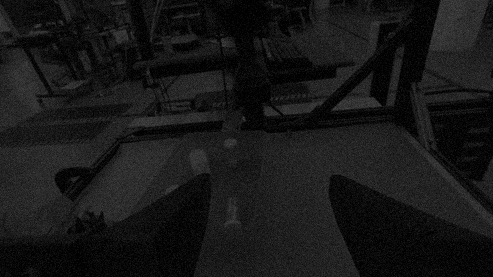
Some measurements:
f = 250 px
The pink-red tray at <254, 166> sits 408mm from the gripper's fingertips.
